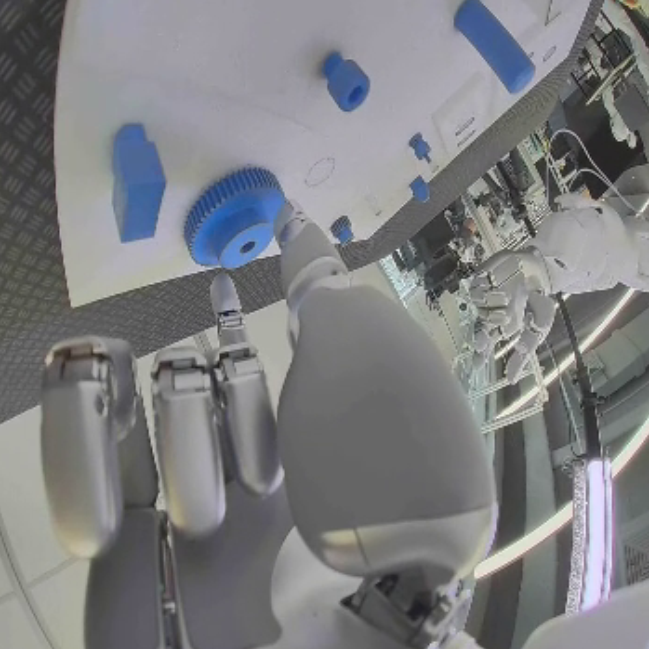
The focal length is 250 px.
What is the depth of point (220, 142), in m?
0.089
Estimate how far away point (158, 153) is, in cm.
7.6
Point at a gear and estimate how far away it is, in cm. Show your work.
Pixel: (238, 220)
Opposite edges: (186, 244), (283, 195)
Size in pixels = sqrt((283 - 186)^2 + (244 - 195)^2) = 109 px
Physical size ≈ 5.4 cm
Depth = focal length * physical size / size in pixels = 250 * 5.4 / 109 = 12.4 cm
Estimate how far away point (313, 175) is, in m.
0.155
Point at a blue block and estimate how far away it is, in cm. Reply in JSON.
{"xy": [136, 181], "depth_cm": 5.5}
